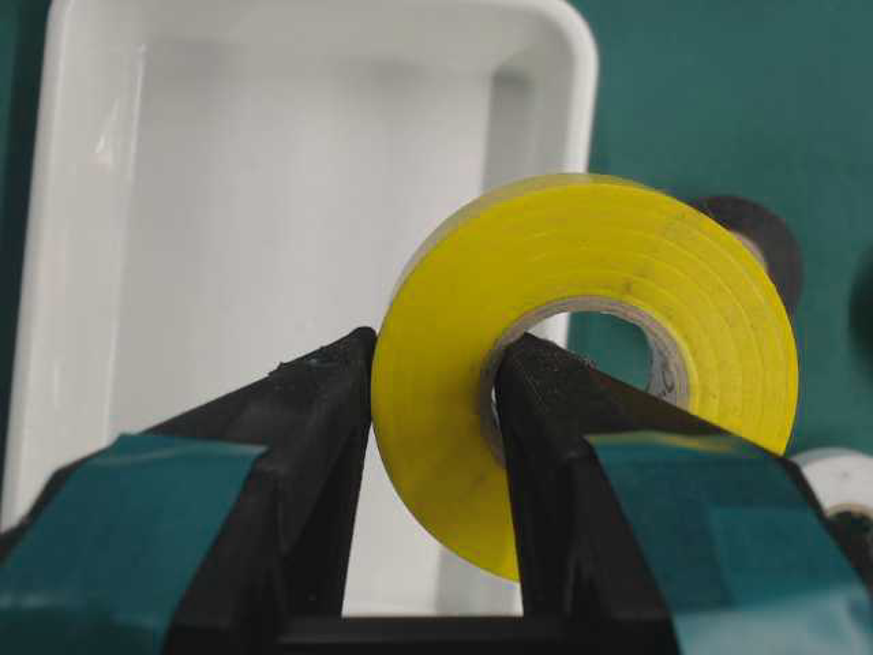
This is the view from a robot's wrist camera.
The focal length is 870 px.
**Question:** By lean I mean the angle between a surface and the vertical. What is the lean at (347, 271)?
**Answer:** 89°

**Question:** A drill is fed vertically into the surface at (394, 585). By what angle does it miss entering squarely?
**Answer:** 0°

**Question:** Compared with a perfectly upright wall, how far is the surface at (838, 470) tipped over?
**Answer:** 85°

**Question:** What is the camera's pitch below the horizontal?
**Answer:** 87°

